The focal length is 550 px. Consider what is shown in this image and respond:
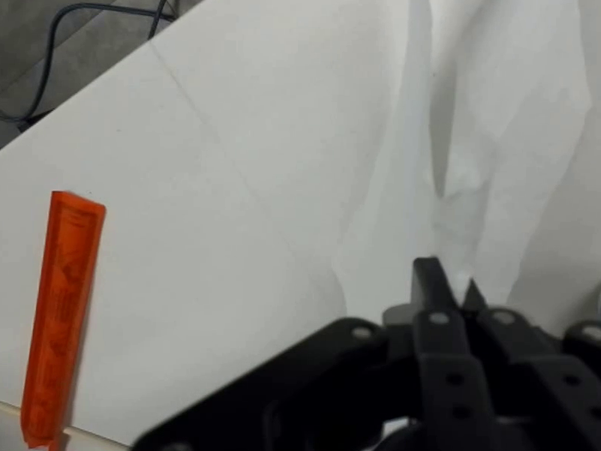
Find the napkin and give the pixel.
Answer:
(505,111)

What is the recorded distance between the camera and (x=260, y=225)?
0.295 m

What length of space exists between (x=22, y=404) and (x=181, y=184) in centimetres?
21.2

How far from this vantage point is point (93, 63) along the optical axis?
123.2 centimetres

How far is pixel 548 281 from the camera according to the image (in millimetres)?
271

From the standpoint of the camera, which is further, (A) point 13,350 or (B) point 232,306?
(A) point 13,350

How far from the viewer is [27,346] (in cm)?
37.4

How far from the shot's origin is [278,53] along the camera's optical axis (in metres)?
0.255

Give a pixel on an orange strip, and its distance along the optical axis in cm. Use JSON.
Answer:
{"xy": [64, 321], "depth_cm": 34.8}

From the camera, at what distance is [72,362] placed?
0.366 m

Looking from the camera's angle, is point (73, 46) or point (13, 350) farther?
point (73, 46)

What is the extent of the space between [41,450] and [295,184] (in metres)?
0.301

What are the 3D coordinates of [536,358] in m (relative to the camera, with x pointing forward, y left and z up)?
(0.101, -0.045, -0.025)

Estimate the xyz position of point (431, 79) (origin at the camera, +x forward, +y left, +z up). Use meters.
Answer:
(0.237, -0.057, 0.063)

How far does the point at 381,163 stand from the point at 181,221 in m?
0.116

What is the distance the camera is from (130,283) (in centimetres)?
33.1

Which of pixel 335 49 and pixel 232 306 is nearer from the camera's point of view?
pixel 335 49

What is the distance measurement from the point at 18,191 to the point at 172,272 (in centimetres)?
9.5

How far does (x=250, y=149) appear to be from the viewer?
0.277 m
